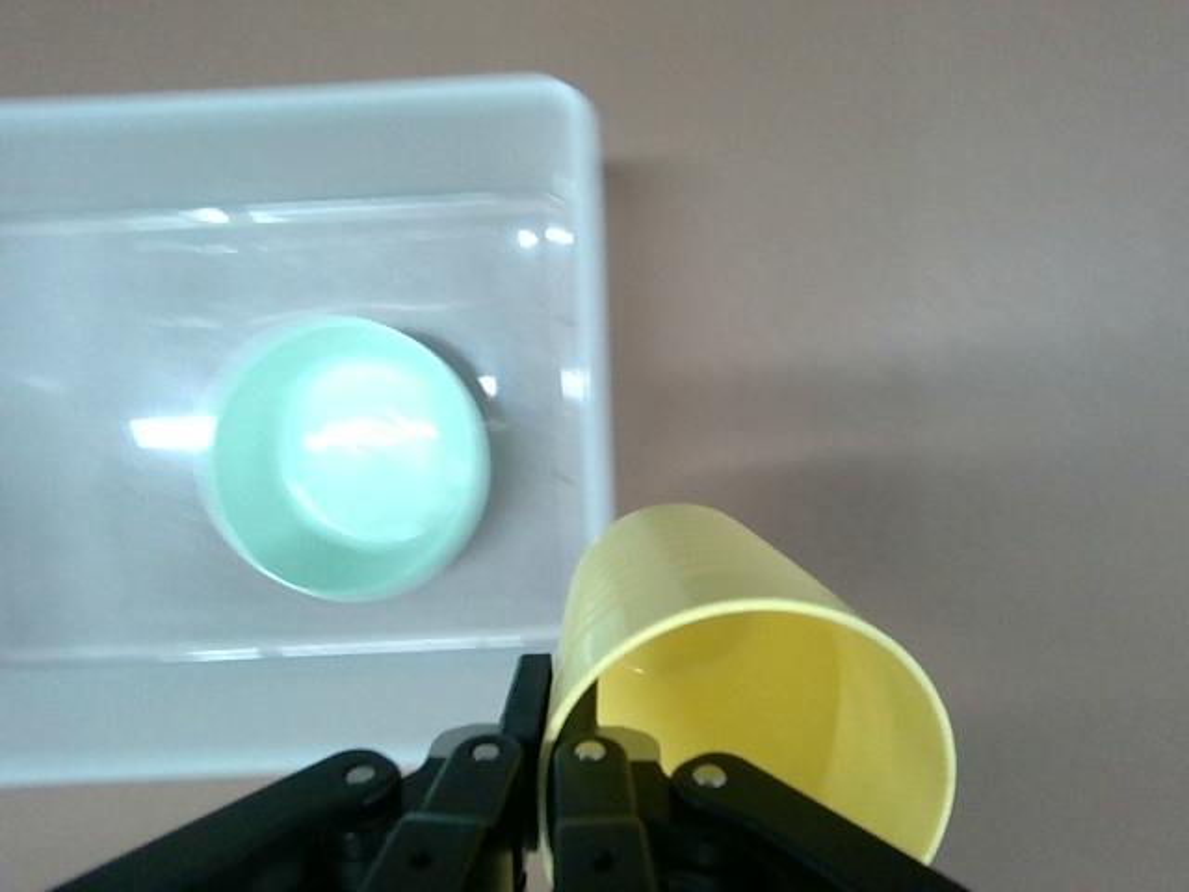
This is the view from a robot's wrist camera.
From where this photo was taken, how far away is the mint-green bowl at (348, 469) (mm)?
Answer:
352 mm
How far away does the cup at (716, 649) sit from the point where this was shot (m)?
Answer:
0.218 m
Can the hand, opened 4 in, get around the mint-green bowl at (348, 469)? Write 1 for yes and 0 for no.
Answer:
0
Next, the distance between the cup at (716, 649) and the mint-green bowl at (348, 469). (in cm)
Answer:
21.4 cm
